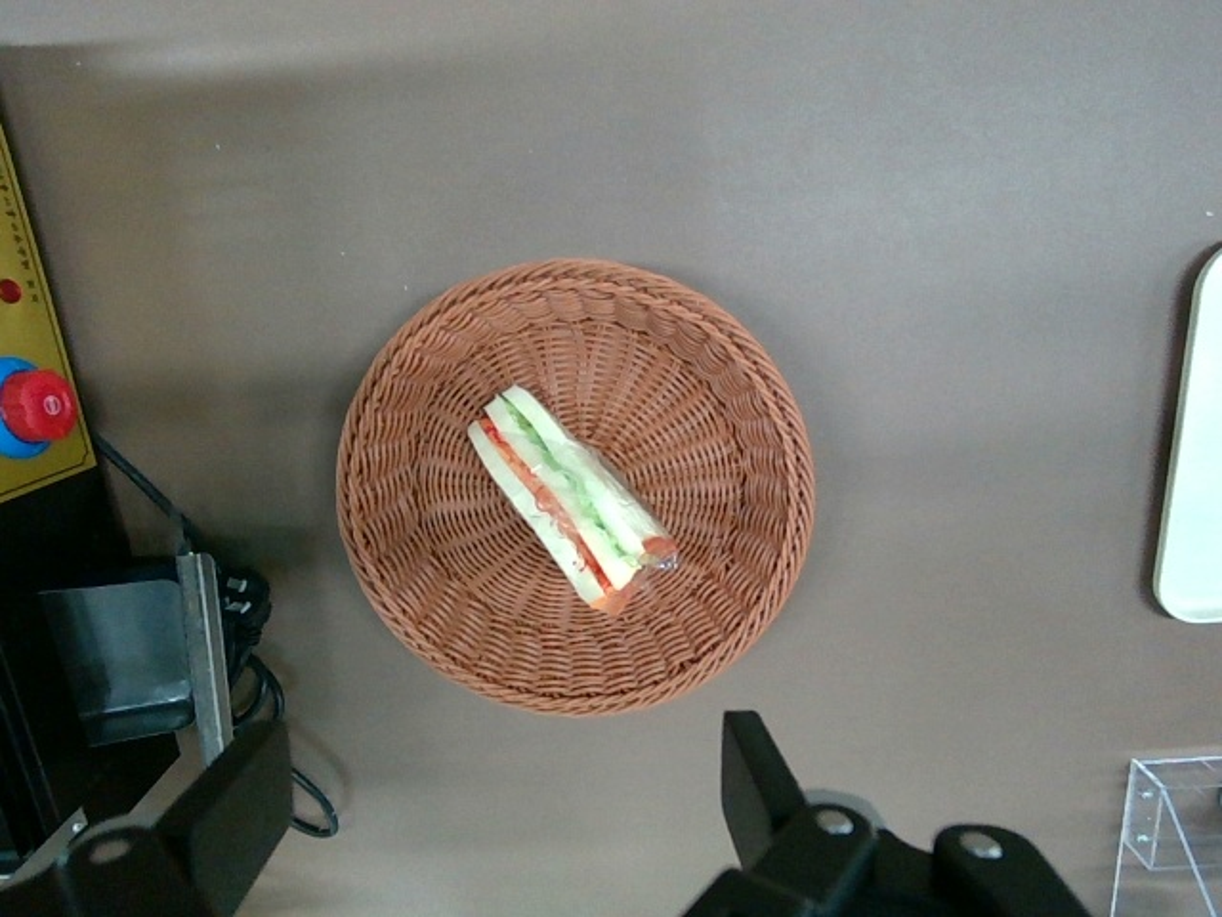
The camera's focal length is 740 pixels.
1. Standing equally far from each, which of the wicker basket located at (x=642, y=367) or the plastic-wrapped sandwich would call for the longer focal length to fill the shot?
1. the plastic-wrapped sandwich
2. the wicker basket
1
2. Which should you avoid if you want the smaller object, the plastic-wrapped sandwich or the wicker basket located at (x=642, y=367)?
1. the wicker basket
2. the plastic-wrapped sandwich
1
